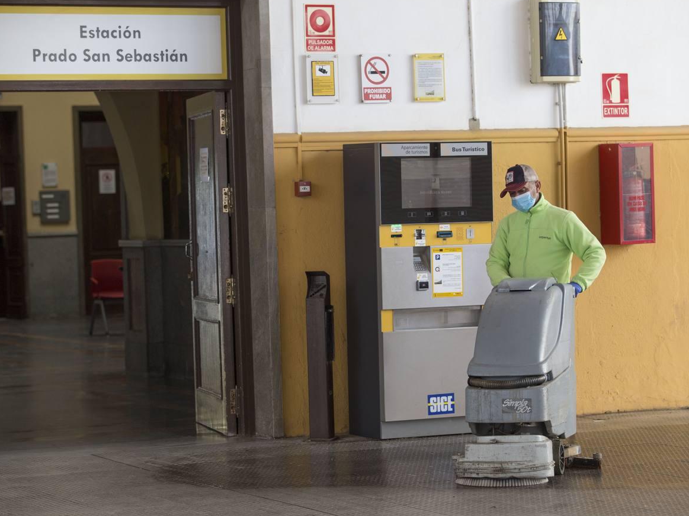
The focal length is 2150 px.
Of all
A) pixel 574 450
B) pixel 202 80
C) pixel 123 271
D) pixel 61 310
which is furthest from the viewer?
pixel 61 310

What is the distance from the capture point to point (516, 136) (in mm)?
13984

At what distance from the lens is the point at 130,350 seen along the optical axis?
20325mm

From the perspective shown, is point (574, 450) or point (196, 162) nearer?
point (574, 450)

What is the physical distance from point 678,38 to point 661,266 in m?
1.55

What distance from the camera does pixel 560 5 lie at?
45.6 feet

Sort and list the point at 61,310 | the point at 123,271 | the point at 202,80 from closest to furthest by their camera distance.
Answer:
the point at 202,80
the point at 123,271
the point at 61,310

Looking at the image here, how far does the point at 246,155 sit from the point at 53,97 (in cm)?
1779

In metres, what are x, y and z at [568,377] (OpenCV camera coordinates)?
(1.15, 0.62, 11.05)

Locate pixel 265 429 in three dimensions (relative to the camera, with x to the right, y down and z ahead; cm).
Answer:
(-49, 107, 1336)

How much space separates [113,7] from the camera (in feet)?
42.4

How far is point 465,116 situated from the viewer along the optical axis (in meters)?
13.8

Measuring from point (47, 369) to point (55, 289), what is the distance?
10.2m

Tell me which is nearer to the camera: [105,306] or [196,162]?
[196,162]

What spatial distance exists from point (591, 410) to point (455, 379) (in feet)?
5.50

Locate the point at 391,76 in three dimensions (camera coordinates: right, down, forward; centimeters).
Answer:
(29, -114, 1349)

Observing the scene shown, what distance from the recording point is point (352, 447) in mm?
12715

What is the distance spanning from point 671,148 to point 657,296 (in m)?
1.01

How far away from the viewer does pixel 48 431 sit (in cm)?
1462

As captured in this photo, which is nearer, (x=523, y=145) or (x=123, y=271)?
(x=523, y=145)

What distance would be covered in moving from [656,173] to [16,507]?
5725mm

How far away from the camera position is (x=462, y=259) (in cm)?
1292

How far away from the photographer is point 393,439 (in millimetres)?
12970
